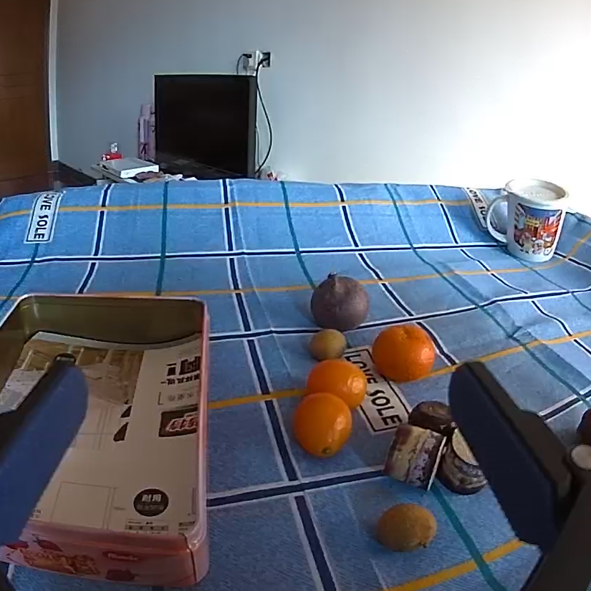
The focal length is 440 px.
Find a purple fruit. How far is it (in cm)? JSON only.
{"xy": [338, 301], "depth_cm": 35.0}
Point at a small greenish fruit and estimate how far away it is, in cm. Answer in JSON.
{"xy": [327, 344], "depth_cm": 32.2}
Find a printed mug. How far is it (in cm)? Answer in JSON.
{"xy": [529, 220], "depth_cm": 51.0}
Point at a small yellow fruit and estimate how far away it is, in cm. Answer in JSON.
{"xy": [406, 526], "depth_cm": 16.7}
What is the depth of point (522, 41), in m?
1.041
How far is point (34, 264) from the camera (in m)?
0.445
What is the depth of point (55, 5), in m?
3.614
